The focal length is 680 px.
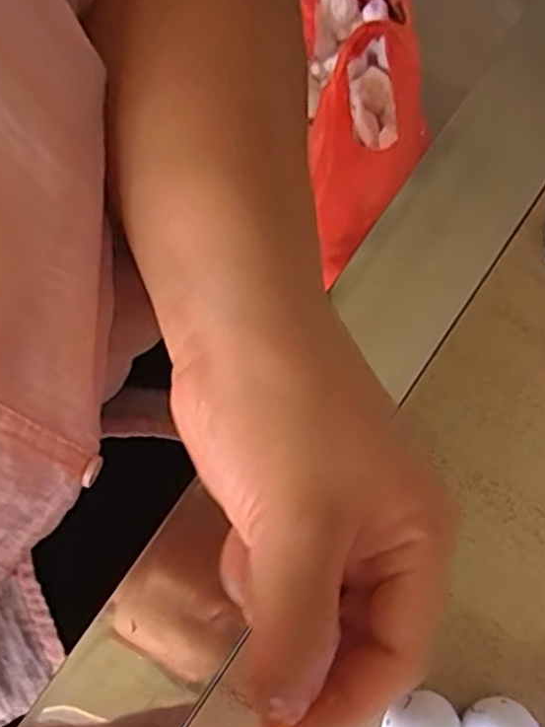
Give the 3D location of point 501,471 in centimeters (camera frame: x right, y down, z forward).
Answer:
(8.6, 4.1, 24.5)

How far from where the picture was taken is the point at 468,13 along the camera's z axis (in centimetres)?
150.4

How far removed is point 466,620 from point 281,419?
12.1 centimetres

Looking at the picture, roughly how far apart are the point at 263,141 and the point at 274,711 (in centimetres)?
16.7

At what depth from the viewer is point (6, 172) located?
0.212 metres

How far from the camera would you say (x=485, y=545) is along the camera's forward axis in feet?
0.771

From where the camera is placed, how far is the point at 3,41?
207 mm

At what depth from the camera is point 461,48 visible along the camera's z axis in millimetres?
1566

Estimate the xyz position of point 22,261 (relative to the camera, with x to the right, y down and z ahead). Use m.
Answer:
(-0.070, -0.026, 0.218)

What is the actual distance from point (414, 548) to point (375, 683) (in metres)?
0.036

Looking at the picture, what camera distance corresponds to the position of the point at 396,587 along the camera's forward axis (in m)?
0.167

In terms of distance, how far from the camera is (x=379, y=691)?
0.521 feet

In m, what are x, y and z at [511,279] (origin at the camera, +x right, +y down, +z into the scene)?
(0.097, -0.031, 0.278)

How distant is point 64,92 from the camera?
223mm

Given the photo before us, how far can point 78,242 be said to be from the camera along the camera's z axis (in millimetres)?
233
